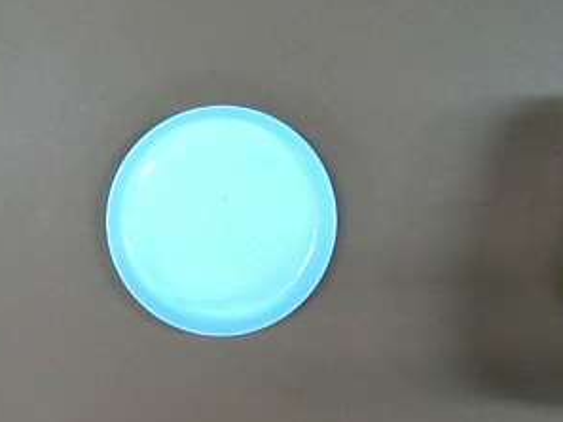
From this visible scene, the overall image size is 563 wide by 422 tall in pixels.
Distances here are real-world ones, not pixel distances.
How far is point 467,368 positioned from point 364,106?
0.238m

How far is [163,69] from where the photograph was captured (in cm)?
60.4

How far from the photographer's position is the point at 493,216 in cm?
63.7

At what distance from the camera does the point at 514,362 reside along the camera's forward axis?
0.644 m

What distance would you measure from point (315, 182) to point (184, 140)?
110 mm

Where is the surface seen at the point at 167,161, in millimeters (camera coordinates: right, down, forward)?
(-93, -39, 598)

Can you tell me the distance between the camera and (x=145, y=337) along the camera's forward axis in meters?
0.609

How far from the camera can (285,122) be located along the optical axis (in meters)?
0.616

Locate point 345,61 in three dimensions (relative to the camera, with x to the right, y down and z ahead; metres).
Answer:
(0.049, -0.118, 0.619)

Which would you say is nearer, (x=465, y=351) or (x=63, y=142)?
(x=63, y=142)

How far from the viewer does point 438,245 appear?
633 millimetres

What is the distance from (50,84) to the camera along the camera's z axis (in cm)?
59.4

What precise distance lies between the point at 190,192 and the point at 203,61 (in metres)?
0.105

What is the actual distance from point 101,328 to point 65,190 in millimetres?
120

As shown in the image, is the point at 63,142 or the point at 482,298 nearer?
the point at 63,142

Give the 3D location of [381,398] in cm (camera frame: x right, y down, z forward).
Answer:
(8.6, 16.2, 63.3)

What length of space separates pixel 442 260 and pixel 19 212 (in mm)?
355

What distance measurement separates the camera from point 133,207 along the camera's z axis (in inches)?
23.48

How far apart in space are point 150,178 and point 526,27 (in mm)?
323

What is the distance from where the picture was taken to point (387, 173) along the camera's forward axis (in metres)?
0.626
